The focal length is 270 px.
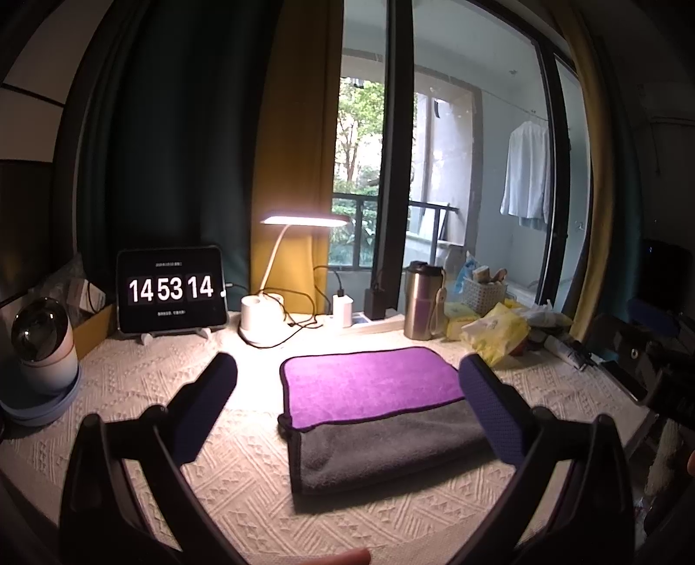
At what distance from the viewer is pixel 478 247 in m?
2.311

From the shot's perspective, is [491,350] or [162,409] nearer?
[162,409]

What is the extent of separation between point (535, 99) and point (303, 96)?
2.631 metres

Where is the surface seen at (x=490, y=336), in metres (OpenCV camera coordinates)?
(0.274, 0.104, 0.444)

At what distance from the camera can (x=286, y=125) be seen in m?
0.459

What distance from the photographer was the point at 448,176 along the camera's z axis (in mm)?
2430

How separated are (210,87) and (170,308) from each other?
474mm

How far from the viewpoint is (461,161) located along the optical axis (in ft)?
7.222

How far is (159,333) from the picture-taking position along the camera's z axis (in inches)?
17.27

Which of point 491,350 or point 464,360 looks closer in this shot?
point 464,360

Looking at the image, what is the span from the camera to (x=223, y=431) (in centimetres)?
26.6

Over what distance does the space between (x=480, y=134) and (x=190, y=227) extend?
254.6cm

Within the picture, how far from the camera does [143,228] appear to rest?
1.544ft

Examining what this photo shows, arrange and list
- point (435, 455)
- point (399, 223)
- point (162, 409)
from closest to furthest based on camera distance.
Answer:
point (162, 409) → point (435, 455) → point (399, 223)

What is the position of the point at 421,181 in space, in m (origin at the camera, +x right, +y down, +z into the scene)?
(0.867, -1.139, 2.805)

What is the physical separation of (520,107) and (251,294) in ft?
9.415

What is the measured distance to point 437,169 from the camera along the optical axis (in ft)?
8.452

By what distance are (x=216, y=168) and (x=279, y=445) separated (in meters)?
0.518

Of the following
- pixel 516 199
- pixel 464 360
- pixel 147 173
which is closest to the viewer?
pixel 464 360

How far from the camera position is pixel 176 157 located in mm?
444

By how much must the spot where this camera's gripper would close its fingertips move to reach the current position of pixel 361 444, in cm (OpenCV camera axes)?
(1.8, 15.4, 13.7)

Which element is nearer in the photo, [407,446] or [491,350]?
[407,446]

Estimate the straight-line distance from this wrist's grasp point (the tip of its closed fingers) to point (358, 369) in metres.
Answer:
0.328

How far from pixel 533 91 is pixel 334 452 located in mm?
3064

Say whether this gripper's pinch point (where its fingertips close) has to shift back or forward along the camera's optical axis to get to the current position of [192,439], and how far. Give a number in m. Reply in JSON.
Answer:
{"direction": "back", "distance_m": 0.064}

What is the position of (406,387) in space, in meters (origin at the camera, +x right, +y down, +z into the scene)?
(0.096, 0.167, 0.388)

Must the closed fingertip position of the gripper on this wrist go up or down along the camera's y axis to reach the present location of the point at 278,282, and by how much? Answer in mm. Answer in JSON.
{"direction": "up", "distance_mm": 33}
